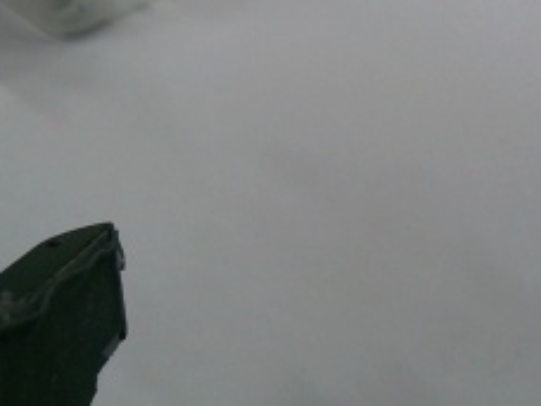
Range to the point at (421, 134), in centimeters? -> Roughly 23.8 cm.
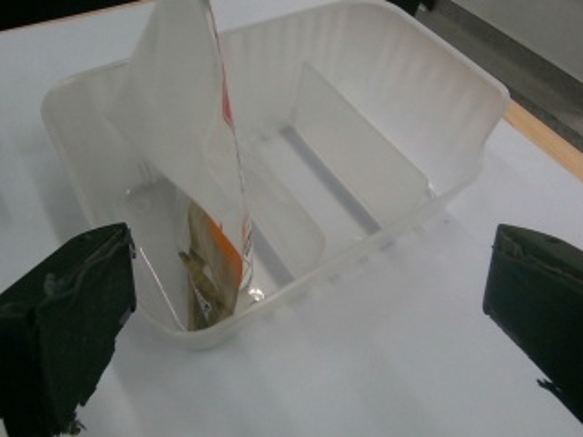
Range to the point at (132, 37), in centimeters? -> Roughly 37.3 cm.
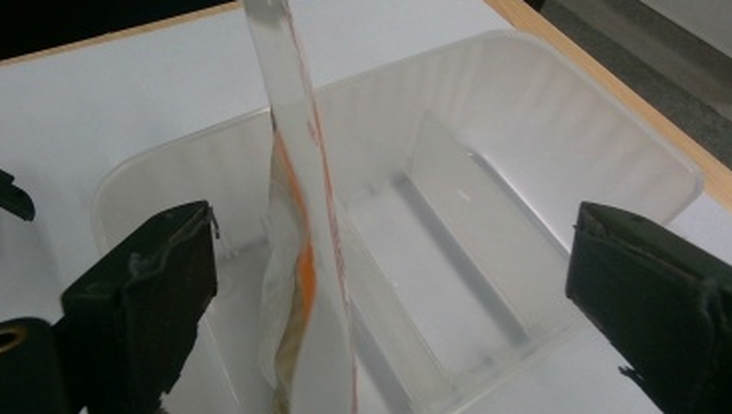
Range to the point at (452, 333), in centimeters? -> Roughly 23.9 cm.
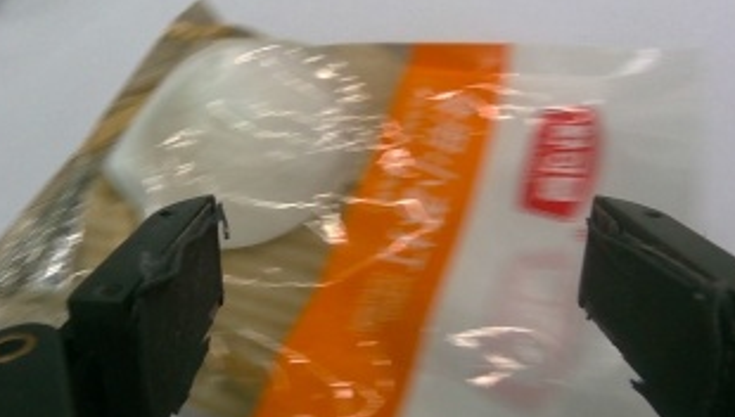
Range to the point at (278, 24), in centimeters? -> Roughly 24.7 cm.
